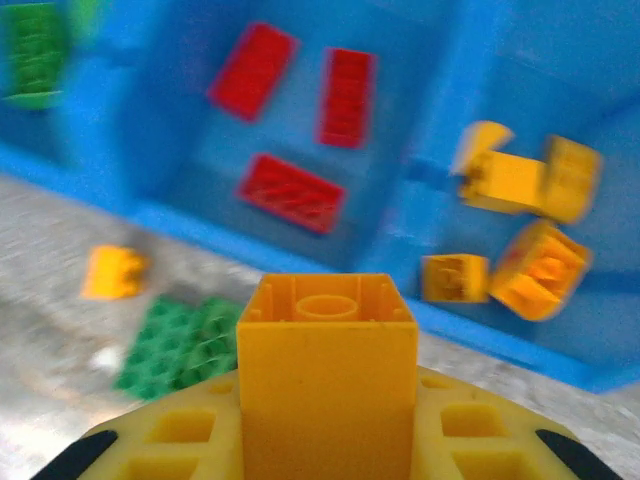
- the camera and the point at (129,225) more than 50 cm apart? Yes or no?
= No
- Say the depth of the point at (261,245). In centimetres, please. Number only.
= 22.3
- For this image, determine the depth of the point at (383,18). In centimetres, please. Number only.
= 30.0
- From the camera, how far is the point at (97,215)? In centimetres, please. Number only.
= 27.1
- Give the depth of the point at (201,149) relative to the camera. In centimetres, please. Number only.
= 27.8
